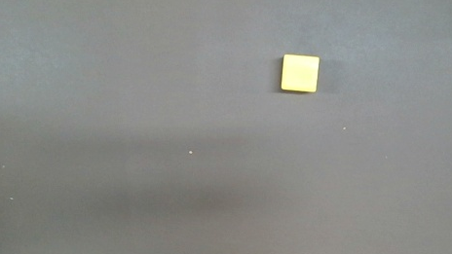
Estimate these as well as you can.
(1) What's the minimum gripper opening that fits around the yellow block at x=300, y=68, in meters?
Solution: 0.048 meters.
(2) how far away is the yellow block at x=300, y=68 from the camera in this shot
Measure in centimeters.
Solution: 53.5 centimeters.
